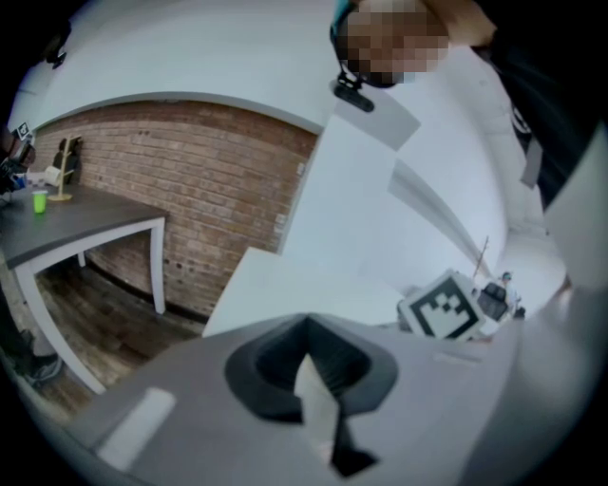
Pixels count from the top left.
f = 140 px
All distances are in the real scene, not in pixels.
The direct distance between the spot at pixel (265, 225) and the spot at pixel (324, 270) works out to 40 centimeters.
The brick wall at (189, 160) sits 59 centimeters from the camera.
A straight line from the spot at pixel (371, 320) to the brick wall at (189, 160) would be 109 centimeters long.
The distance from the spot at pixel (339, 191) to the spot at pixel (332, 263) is 35 centimeters.
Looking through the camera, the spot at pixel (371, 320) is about 37 centimeters away.
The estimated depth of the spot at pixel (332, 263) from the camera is 70 centimeters.
